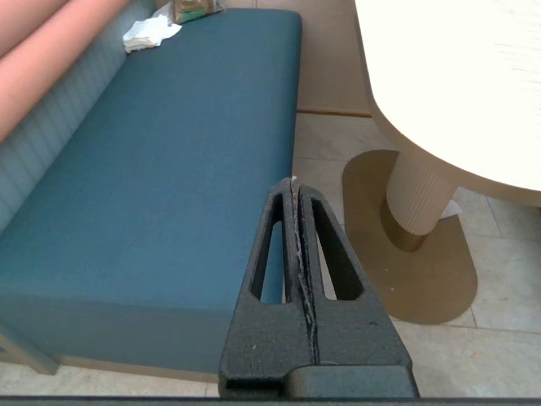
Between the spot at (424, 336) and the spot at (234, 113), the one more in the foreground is the spot at (234, 113).
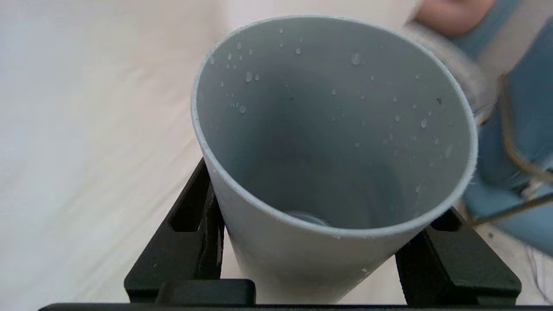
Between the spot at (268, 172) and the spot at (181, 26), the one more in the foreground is the spot at (268, 172).
